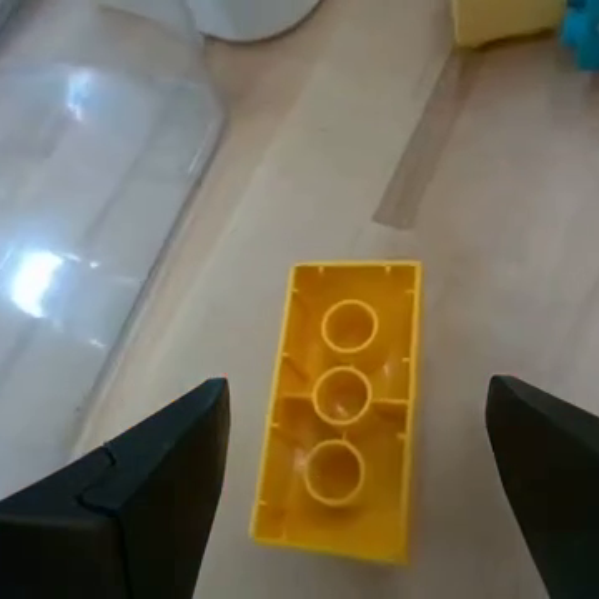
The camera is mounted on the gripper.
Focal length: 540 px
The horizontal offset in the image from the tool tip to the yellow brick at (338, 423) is 0.5 cm to the left.
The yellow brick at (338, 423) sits 11.3 cm from the camera.
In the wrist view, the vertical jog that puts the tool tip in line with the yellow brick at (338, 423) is 0.7 cm down.
